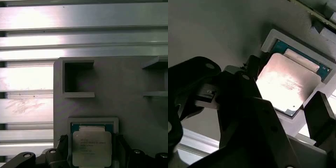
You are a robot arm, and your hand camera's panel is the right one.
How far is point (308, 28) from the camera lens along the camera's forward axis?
0.136m

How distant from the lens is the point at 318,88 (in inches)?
6.24

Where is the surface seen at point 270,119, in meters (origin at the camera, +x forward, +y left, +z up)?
(0.083, -0.008, -0.016)

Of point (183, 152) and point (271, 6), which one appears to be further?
point (183, 152)

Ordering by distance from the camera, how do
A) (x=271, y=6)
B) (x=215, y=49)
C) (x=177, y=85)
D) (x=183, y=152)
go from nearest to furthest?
1. (x=177, y=85)
2. (x=271, y=6)
3. (x=215, y=49)
4. (x=183, y=152)

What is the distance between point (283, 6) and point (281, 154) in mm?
102

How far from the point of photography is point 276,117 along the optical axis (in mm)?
88

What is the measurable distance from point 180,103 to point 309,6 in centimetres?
9.3

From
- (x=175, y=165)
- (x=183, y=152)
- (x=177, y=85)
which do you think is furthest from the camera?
(x=183, y=152)

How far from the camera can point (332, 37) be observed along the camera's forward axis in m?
0.114

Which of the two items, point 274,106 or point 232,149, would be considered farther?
point 274,106

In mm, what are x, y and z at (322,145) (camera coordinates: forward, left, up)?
(107, -42, -36)

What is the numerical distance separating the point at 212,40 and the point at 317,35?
7.9 cm

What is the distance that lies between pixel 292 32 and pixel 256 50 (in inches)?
1.20

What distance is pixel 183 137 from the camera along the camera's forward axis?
0.219m

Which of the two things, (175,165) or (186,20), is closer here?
(175,165)

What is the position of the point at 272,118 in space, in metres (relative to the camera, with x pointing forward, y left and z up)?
(0.085, -0.009, -0.016)

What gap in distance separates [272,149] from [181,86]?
0.164 feet

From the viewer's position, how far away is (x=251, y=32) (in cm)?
14.3

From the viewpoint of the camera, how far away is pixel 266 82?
0.146 meters

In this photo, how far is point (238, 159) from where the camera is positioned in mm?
67

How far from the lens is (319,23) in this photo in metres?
0.122

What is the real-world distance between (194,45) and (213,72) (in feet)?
0.194
